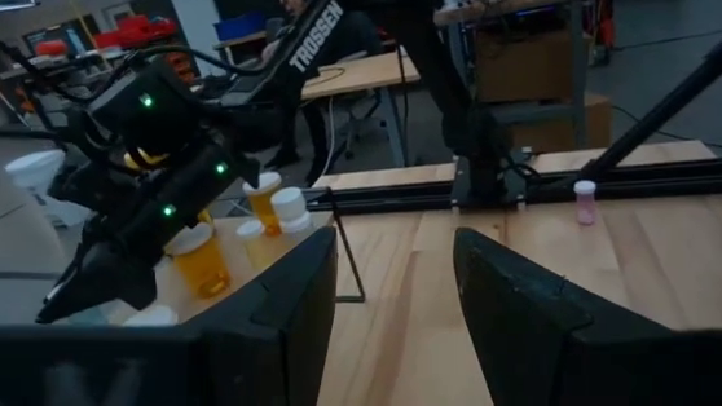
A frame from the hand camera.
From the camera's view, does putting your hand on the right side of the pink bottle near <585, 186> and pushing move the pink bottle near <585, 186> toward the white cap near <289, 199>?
Yes.
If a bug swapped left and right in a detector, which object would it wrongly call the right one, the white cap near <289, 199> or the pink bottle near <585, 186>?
The white cap.
